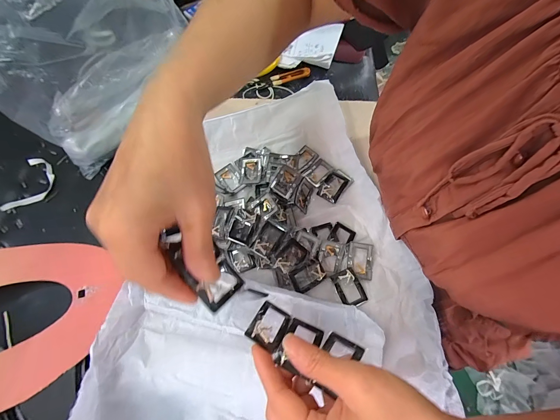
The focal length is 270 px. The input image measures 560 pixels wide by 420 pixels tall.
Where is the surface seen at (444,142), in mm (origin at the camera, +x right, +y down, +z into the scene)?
(126, -52, 207)

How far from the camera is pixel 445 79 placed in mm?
208

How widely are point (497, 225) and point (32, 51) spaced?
44.2cm

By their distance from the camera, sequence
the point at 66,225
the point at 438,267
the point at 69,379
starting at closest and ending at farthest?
the point at 438,267, the point at 69,379, the point at 66,225

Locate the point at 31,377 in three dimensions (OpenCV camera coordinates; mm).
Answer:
(-255, 172, 278)

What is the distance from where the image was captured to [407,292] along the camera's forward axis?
303mm

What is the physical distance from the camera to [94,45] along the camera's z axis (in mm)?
320

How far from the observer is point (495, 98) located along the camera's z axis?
0.181m

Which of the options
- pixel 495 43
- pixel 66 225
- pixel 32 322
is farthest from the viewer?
pixel 66 225

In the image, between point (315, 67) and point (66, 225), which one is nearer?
point (66, 225)

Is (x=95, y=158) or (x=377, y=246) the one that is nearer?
(x=377, y=246)

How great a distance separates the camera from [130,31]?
352mm

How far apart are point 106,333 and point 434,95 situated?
36.8cm

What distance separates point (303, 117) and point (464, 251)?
27.7cm

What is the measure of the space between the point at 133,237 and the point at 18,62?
28.1 centimetres

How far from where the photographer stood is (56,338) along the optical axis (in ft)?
0.978

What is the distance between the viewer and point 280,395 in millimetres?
176

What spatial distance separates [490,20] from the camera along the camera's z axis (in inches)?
6.79

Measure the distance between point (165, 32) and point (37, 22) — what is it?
7.02 inches

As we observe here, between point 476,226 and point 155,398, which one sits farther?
point 155,398

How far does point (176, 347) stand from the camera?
26.6 centimetres

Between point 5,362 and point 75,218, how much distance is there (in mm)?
177

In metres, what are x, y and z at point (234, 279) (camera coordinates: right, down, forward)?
(-0.036, 0.054, 0.211)
